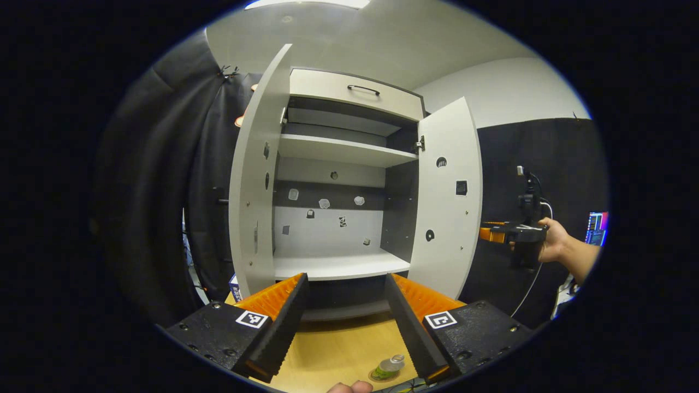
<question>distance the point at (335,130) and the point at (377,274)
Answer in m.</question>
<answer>0.678 metres.</answer>
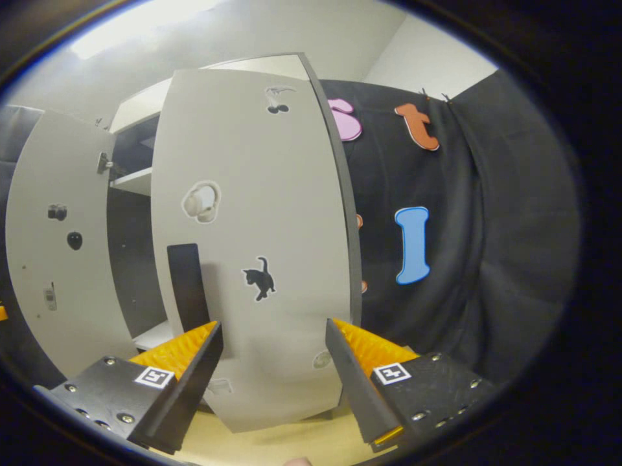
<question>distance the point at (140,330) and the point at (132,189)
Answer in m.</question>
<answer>0.417 metres.</answer>
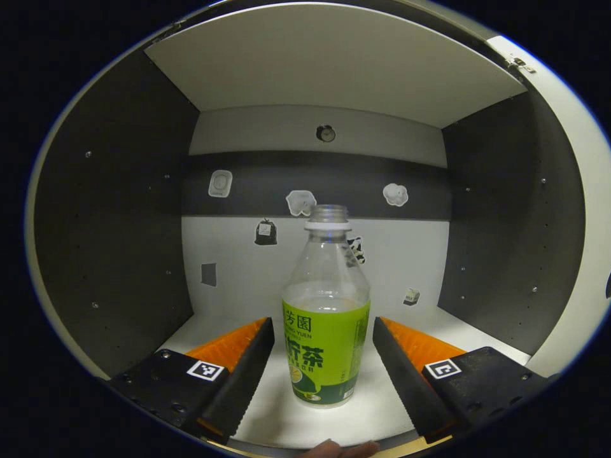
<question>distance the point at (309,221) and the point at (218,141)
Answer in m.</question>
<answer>0.274 metres.</answer>
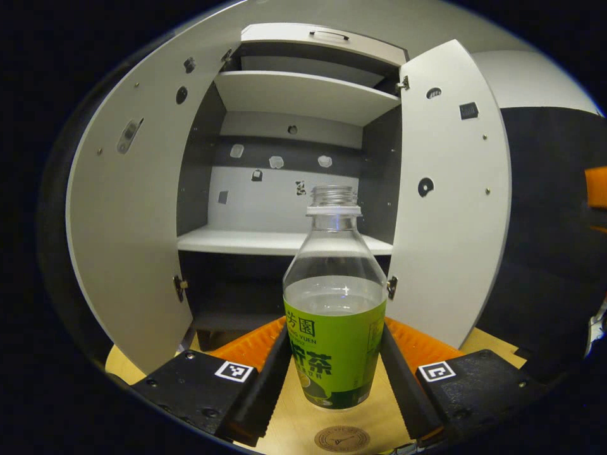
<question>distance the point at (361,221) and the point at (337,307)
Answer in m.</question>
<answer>0.557 metres.</answer>
